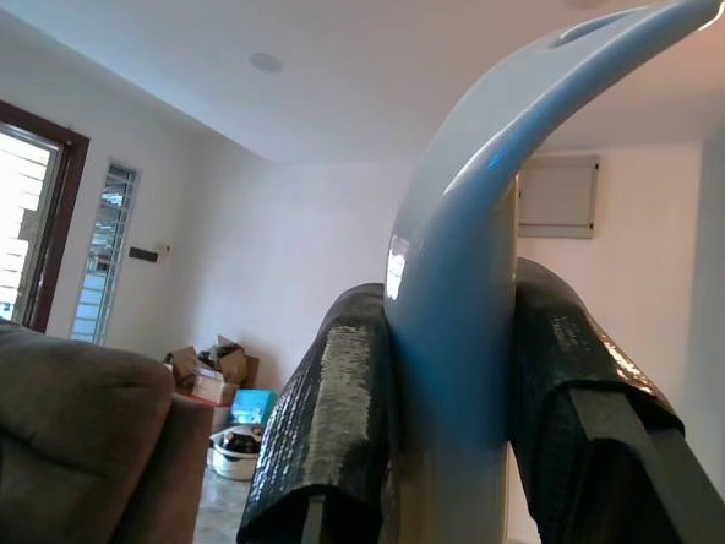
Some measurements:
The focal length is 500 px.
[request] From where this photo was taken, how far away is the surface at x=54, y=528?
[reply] roughly 83.8 centimeters
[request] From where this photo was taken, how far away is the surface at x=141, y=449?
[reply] roughly 88.4 centimeters
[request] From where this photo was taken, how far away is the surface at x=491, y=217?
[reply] roughly 6.6 centimeters
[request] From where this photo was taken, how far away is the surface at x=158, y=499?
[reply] roughly 91.9 centimeters
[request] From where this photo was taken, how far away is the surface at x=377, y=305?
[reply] roughly 8.1 centimeters
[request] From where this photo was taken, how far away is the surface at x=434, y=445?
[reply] roughly 8.0 centimeters
